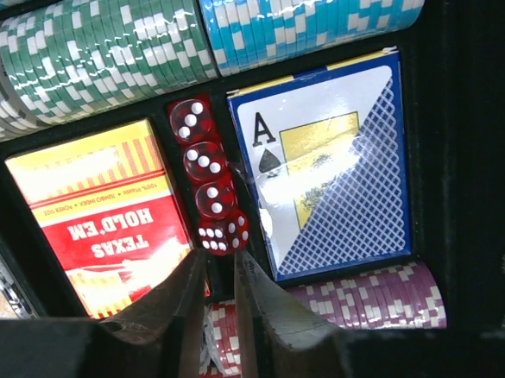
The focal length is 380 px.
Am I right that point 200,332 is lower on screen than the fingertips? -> Yes.
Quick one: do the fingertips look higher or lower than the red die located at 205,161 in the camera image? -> Lower.
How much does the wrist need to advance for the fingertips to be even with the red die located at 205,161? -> 4.0 centimetres.
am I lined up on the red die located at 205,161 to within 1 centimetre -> No.
